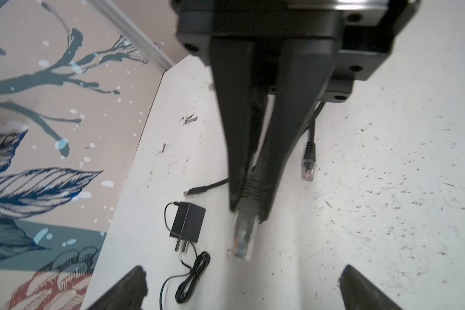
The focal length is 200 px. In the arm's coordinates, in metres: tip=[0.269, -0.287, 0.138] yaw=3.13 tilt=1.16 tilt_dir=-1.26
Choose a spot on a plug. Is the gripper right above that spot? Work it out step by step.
Plug: pixel (242, 237)
Where the gripper would land: (319, 286)
Error right in the picture ≈ 0.007 m, after correcting for the viewing angle (in raw pixels, the point is left of the landing spot)
Error up in the picture ≈ 0.014 m
Picture right, in the arm's axes = (cos(yaw), sin(yaw)) = (cos(3.13), sin(3.13)) = (-1.000, 0.012)
Picture up, in the arm's axes = (-sin(yaw), cos(yaw)) = (-0.012, -1.000)
Move = error right × picture right + error up × picture up = 0.007 × (-1.000, 0.012) + 0.014 × (-0.012, -1.000) = (-0.007, -0.014) m
Goal = tip + move = (0.269, -0.287) + (-0.007, -0.014) = (0.262, -0.301) m
Distance to move = √((-0.007)² + (-0.014)²) = 0.016 m
Lined up (within 0.02 m)? 0.016 < 0.02, so yes
